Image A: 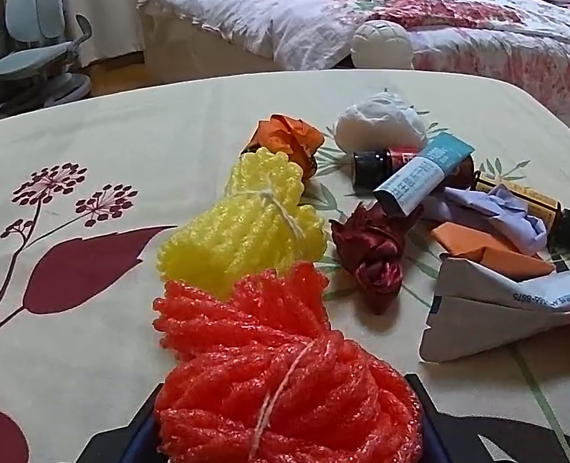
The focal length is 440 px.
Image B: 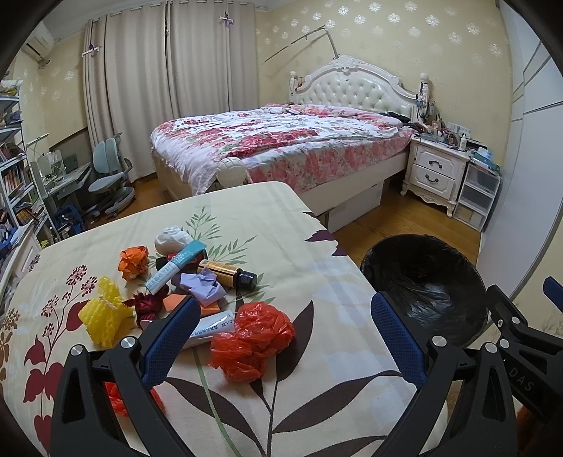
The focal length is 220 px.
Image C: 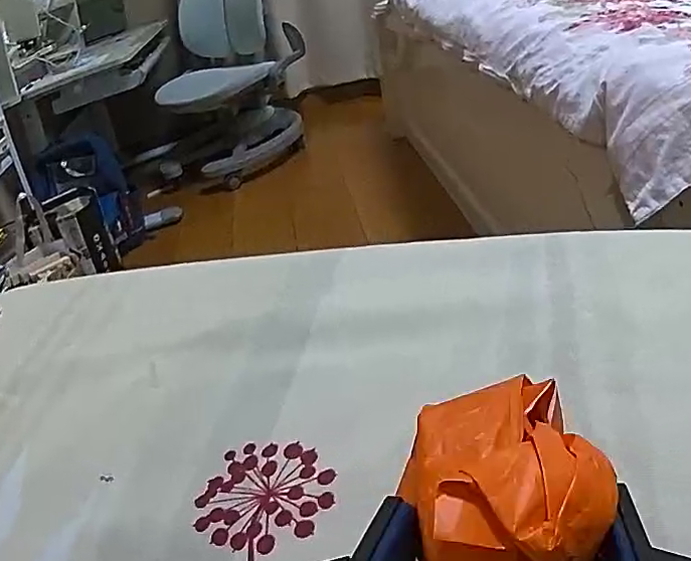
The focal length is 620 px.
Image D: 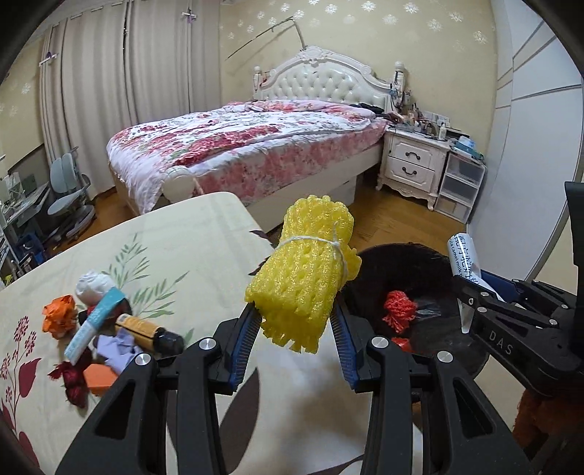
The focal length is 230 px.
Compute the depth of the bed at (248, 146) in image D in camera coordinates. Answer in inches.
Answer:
28.2 inches
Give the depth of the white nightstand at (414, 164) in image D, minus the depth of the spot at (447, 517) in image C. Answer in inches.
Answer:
54.4 inches
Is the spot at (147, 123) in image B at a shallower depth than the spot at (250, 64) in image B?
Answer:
yes
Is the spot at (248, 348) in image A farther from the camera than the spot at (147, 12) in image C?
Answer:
no
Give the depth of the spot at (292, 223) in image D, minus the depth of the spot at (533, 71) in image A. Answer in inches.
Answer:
-27.3 inches
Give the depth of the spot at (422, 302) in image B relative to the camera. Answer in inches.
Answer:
14.9 inches
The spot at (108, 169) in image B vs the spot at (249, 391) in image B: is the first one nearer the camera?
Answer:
no
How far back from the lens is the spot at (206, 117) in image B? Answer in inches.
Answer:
73.5 inches
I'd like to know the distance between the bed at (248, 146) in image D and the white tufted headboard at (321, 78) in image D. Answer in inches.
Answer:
72.5 inches
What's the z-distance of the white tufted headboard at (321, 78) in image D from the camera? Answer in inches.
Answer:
72.6 inches
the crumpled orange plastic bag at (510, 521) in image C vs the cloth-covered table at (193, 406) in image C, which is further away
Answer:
the cloth-covered table
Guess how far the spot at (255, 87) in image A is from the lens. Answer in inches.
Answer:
15.4 inches
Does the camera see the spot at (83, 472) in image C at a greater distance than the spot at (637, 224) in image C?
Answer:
no
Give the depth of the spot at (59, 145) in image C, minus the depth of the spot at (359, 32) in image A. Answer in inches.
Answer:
47.5 inches
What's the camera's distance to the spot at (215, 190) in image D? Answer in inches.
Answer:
25.3 inches
